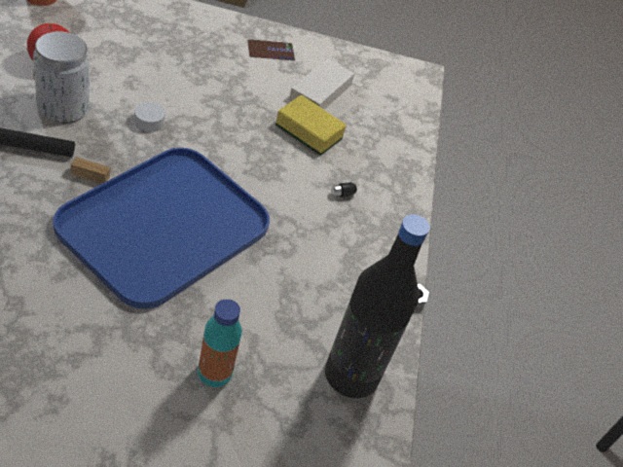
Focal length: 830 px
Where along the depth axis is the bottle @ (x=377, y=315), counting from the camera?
0.96 m
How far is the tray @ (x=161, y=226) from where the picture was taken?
1.22 m
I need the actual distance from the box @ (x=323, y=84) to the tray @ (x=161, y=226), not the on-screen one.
0.43 m
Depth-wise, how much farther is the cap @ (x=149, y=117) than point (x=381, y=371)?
0.28 m
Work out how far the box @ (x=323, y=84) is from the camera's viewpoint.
1.47 m
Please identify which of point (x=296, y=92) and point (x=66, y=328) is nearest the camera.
Point (x=66, y=328)
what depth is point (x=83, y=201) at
1.22 m
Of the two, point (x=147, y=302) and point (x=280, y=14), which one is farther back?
Point (x=280, y=14)
